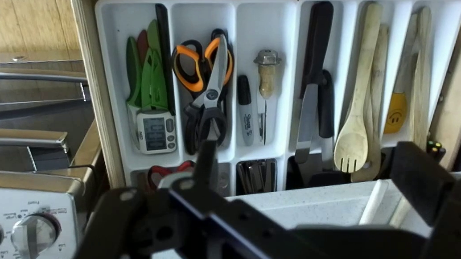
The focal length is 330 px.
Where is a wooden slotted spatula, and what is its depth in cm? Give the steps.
Pixel: (350, 151)
Edges: (347, 172), (380, 5)
Size in pixels = √((380 − 347)² + (172 − 5)²) = 170 px
Physical size ≈ 29.6 cm
Depth = focal length × physical size ÷ size in pixels = 330 × 29.6 ÷ 170 = 57.5 cm
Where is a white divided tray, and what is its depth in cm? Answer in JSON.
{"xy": [263, 22], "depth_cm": 51.1}
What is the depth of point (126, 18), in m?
0.48
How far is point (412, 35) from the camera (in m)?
0.57
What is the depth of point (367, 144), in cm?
60.5
